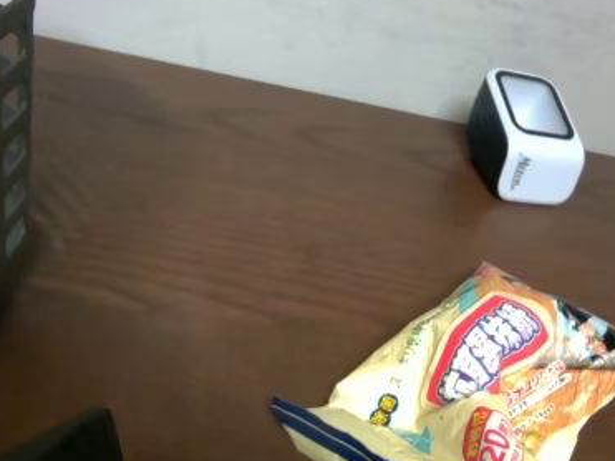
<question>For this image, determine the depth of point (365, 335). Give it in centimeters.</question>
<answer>Approximately 32.9 cm.</answer>
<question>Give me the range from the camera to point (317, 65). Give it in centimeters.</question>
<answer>It's 58.5 cm away.</answer>
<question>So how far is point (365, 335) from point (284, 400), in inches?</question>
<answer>Roughly 3.1 in in a straight line.</answer>
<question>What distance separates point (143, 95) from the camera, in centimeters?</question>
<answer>Approximately 51.4 cm.</answer>
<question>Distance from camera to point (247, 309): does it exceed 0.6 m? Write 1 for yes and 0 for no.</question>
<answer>0</answer>
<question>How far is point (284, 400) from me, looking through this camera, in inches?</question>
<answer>10.6 in.</answer>
